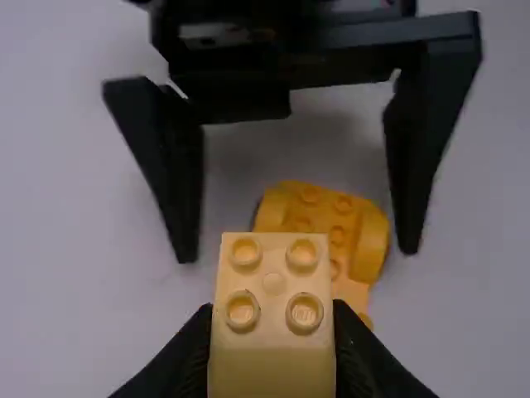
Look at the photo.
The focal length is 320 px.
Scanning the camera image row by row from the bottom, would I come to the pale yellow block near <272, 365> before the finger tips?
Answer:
yes
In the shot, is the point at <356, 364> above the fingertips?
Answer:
no
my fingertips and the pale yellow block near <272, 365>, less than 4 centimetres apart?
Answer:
yes
